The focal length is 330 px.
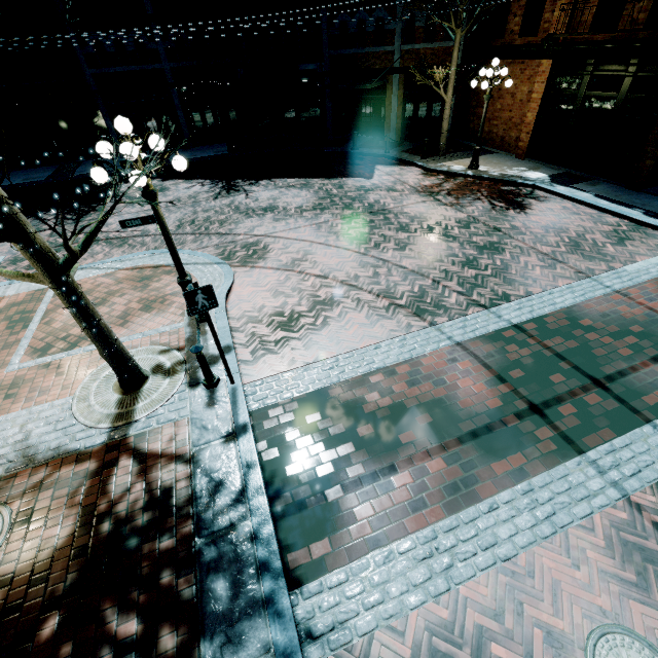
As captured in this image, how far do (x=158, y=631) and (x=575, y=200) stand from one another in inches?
577

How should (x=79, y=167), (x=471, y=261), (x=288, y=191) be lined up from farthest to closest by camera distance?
(x=79, y=167), (x=288, y=191), (x=471, y=261)

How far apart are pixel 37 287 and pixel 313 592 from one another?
9863mm

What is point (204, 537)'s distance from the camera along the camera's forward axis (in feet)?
12.8

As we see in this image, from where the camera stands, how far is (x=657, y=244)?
28.5 feet

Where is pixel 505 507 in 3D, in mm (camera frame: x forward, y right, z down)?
(4066, 2179, 2205)

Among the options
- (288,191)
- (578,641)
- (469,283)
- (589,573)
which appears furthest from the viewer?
(288,191)

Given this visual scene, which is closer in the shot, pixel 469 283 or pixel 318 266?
pixel 469 283

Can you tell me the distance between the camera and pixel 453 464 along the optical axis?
4516mm

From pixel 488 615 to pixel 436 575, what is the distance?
56 centimetres

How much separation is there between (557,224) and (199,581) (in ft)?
39.3

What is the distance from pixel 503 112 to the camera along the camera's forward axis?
15.2 metres

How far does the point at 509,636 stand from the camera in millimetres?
3195

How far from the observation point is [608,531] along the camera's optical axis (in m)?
3.82

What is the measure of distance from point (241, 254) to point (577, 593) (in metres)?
9.54

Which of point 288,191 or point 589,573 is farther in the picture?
point 288,191

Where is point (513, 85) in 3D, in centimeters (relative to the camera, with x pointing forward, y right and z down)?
(1444, 810, -1067)

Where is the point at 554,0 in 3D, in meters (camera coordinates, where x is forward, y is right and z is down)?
(12.18, 8.35, -12.16)

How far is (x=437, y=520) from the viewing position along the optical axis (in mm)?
3998

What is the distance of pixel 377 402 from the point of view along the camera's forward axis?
537cm

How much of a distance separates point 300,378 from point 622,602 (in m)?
4.70

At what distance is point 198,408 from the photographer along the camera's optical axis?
5.32m

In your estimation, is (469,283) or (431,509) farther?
(469,283)
